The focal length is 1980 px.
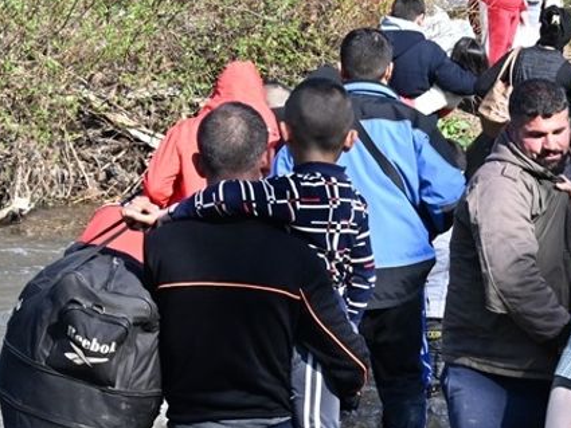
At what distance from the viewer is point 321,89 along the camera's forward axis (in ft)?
19.6

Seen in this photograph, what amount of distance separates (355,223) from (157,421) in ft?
13.5

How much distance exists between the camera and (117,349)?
17.1ft

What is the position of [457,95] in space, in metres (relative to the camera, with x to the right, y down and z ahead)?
(0.82, -0.56, 9.40)

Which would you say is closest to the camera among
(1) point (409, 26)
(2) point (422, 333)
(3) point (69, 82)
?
(2) point (422, 333)

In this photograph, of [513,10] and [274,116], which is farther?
[513,10]

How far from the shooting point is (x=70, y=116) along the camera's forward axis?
1434 cm

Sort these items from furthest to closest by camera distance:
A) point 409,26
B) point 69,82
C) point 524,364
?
point 69,82
point 409,26
point 524,364

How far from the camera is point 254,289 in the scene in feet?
17.2

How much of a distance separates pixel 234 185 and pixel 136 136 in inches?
377

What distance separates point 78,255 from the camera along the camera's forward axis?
17.8ft

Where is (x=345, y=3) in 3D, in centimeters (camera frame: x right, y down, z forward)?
(48, -167, 1567)

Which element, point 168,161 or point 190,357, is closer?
point 190,357

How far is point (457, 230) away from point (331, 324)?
5.74ft

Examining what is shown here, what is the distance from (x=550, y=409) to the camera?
6.83 meters

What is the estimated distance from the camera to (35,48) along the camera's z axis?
554 inches

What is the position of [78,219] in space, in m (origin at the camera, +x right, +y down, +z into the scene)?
(-1.49, 0.04, 14.60)

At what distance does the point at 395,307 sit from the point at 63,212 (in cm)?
701

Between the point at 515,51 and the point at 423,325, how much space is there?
126 cm

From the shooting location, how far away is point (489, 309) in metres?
6.88

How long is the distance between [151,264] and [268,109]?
2.96 metres

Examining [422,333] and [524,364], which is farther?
[422,333]

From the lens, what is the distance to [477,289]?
22.8 ft
